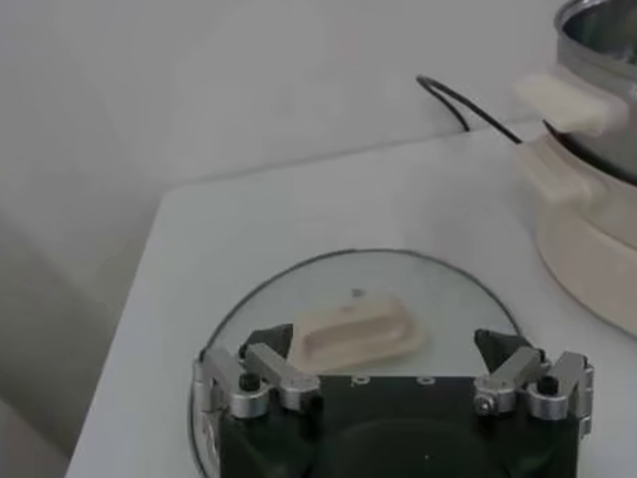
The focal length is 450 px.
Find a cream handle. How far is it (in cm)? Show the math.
Position in the image: (358, 327)
Edges: (346, 304), (360, 362)
Apparent size = √((360 - 346)² + (362 - 304)²) = 60 px
Real size ≈ 4.8 cm
Distance from the camera = focal length · real size / apparent size = 450 · 4.8 / 60 = 36.0 cm
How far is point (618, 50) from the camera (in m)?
0.423
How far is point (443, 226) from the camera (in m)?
0.516
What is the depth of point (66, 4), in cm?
50.1
